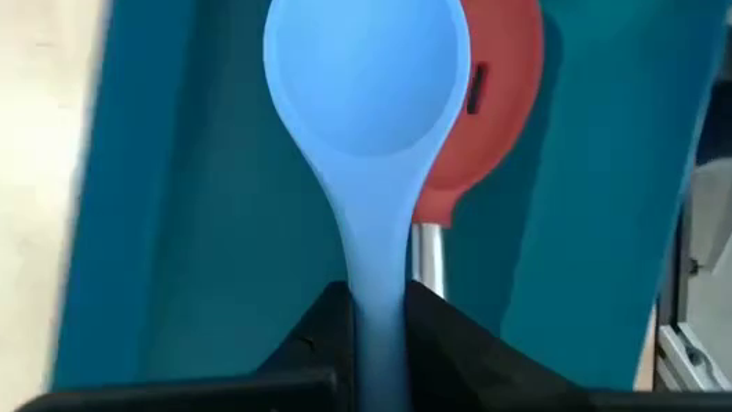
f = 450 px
The red slotted turner at 507,69 — depth? A rough figure will do.
Answer:
19 centimetres
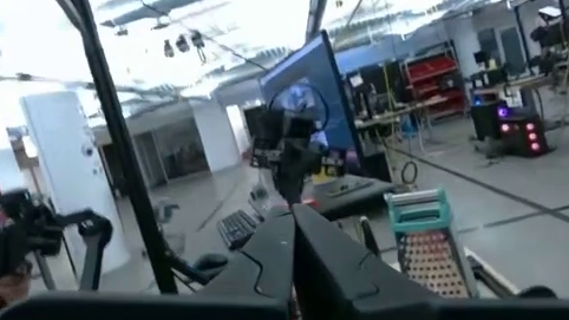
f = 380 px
Point 481,45 — depth? A rough figure will do.
Answer:
567 centimetres
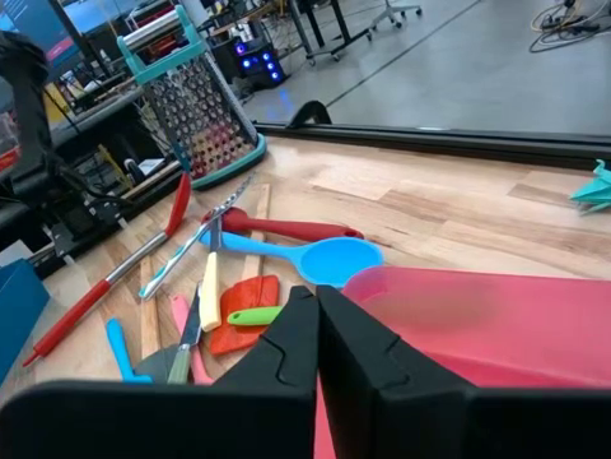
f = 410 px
The blue spoon at 303,256 — depth? A rough figure will do.
Answer:
38 centimetres
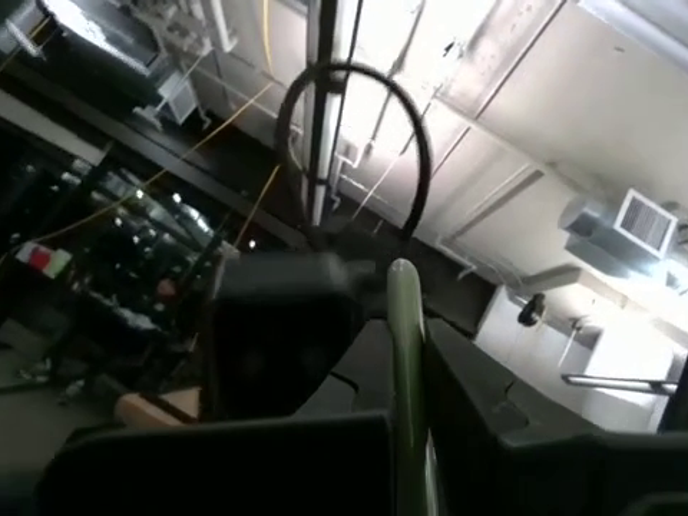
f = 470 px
Point 469,101 — depth? A rough figure will do.
Answer:
288 centimetres
